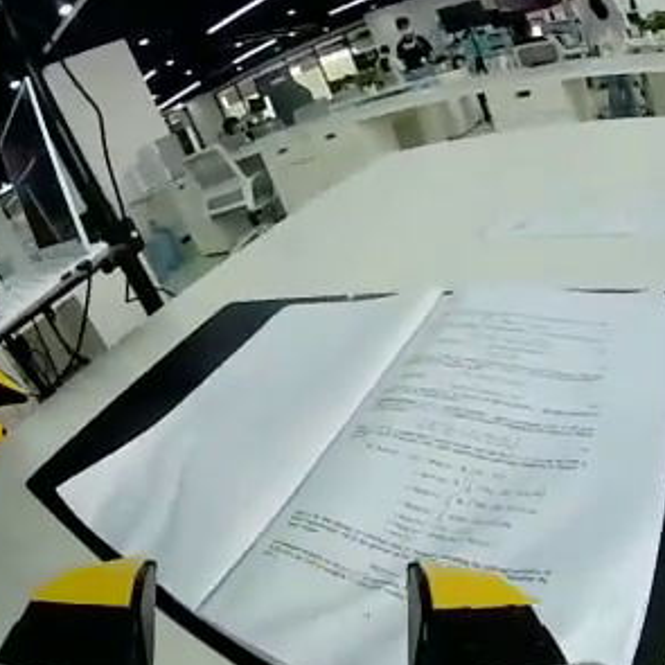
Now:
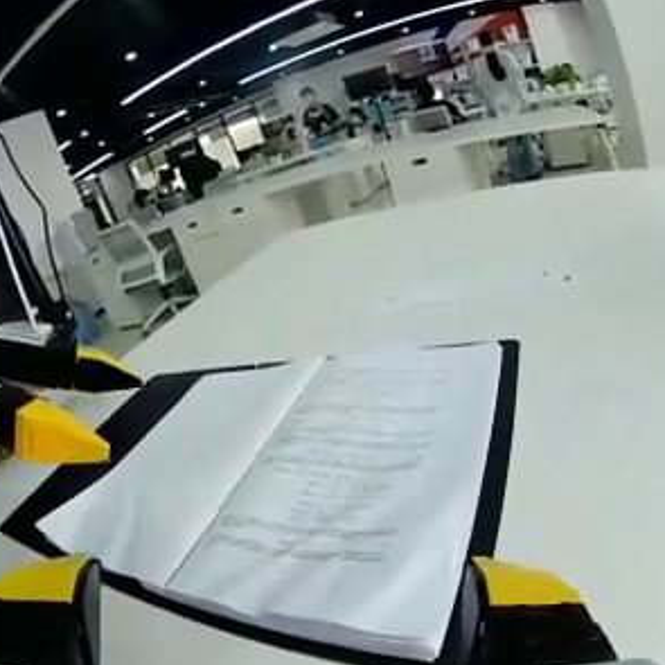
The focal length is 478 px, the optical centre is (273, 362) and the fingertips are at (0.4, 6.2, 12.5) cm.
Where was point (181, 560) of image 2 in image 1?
[227, 569]
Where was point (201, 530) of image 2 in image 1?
[261, 527]
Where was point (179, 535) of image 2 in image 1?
[229, 530]
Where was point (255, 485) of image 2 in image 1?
[344, 467]
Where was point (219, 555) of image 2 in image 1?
[282, 574]
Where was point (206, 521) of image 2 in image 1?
[269, 513]
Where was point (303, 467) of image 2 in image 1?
[414, 449]
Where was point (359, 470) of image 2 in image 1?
[496, 460]
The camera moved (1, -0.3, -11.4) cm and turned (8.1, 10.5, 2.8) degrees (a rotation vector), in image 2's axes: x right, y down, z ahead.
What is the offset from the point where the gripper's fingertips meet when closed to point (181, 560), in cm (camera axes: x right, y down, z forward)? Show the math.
Match in image 1: (227, 569)
Lens distortion: large, but it has little effect on this depth
With the camera's turn undone = (227, 569) rotated by (-8.1, -10.5, -2.8) degrees = (142, 669)
Shift in y = 669 - 560 = 109 px
Pixels from centre = 669 - 362 = 307 px
Depth = (focal length · move down - pixels from centre · move ahead) / shift = (478 · (-0.3) - 307 · (-11.4)) / 109 = (-143.4 - (-3499.8)) / 109 = 3356.4 / 109 = 30.8 cm
Right of the camera ≈ -6.4 cm
Down from the camera ≈ 13.8 cm
Offset = (right, down, depth) - fingertips = (-6.4, 13.8, 30.8) - (0.4, 6.2, 12.5) = (-6.8, 7.6, 18.3) cm
Between the fingers? no
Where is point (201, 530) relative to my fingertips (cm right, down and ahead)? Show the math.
Match in image 1: (261, 527)
Lens distortion: small
With the camera's turn undone = (261, 527) rotated by (-8.1, -10.5, -2.8) degrees = (179, 614)
Shift in y = 614 - 530 = 84 px
Pixels from centre = 614 - 362 = 252 px
Depth = (focal length · move down - pixels from centre · move ahead) / shift = (478 · (-0.3) - 252 · (-11.4)) / 84 = (-143.4 - (-2872.8)) / 84 = 2729.4 / 84 = 32.5 cm
Right of the camera ≈ -5.1 cm
Down from the camera ≈ 12.1 cm
Offset = (right, down, depth) - fingertips = (-5.1, 12.1, 32.5) - (0.4, 6.2, 12.5) = (-5.5, 5.9, 20.0) cm
Between the fingers? no
